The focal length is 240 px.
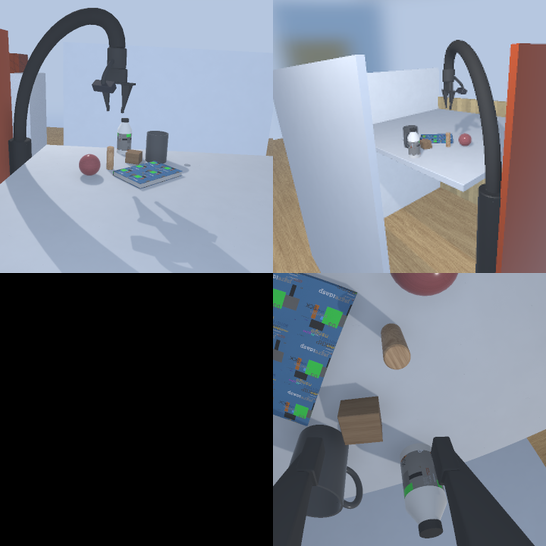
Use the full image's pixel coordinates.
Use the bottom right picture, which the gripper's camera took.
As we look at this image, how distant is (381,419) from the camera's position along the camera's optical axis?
32.9cm

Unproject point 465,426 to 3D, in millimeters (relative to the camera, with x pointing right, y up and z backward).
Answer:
(85, -26, -357)

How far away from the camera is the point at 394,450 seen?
0.37 m

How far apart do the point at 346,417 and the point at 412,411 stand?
0.314ft

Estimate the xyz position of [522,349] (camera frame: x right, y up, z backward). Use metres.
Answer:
(0.154, 0.081, -0.293)

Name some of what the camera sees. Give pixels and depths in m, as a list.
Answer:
- book (284, 341): 0.232 m
- mug (330, 473): 0.263 m
- block (360, 420): 0.278 m
- bottle (422, 490): 0.292 m
- cylinder (394, 347): 0.194 m

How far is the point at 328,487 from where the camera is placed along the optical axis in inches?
9.69

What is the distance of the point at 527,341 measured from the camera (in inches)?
11.33

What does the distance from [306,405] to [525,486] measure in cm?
66.4

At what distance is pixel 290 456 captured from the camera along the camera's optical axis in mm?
351

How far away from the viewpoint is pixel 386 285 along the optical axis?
0.754 feet

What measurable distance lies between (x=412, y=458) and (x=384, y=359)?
0.599ft

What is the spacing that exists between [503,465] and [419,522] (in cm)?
56.0

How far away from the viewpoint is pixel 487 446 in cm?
39.0

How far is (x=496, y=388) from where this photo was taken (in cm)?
32.5
